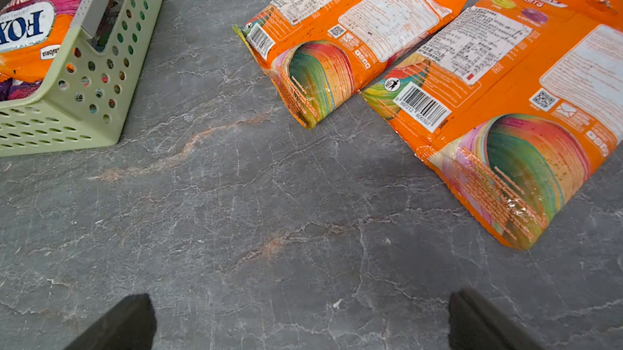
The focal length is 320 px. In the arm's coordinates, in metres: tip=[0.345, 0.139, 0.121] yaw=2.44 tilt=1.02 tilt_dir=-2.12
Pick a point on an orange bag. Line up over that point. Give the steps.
Orange bag: at (521, 94)
Spot straight below the gripper: (344, 330)
Gap right in the picture ≈ 0.126 m
Gap up in the picture ≈ 0.124 m
Picture right, in the arm's axes = (cos(yaw), sin(yaw)) = (cos(2.44), sin(2.44)) = (-0.764, 0.645)
Picture up, in the arm's axes = (-sin(yaw), cos(yaw)) = (-0.645, -0.764)
Move = gap right × picture right + gap up × picture up = 0.126 × (-0.764, 0.645) + 0.124 × (-0.645, -0.764) = (-0.176, -0.013) m
Target = tip + move = (0.345, 0.139) + (-0.176, -0.013) = (0.169, 0.126) m
Length of the move = √((-0.176)² + (-0.013)²) = 0.176 m
Lined up before the move (within 0.02 m)? 0.176 ≥ 0.02, so no
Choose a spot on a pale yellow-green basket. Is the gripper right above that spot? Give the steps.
Pale yellow-green basket: at (75, 112)
Spot straight below the gripper: (344, 330)
Gap right in the picture ≈ -0.196 m
Gap up in the picture ≈ 0.136 m
Picture right, in the arm's axes = (cos(yaw), sin(yaw)) = (cos(2.44), sin(2.44)) = (-0.764, 0.645)
Picture up, in the arm's axes = (-sin(yaw), cos(yaw)) = (-0.645, -0.764)
Move = gap right × picture right + gap up × picture up = -0.196 × (-0.764, 0.645) + 0.136 × (-0.645, -0.764) = (0.062, -0.230) m
Target = tip + move = (0.345, 0.139) + (0.062, -0.230) = (0.407, -0.091) m
Length of the move = √(0.062² + (-0.230)²) = 0.238 m
Lined up (within 0.02 m)? 0.238 ≥ 0.02, so no
